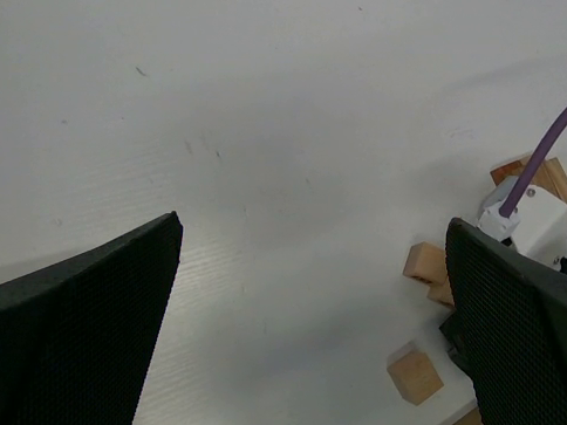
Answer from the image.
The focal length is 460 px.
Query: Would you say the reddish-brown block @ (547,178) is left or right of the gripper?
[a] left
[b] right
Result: b
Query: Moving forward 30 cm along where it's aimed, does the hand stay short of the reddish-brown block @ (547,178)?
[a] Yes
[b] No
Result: b
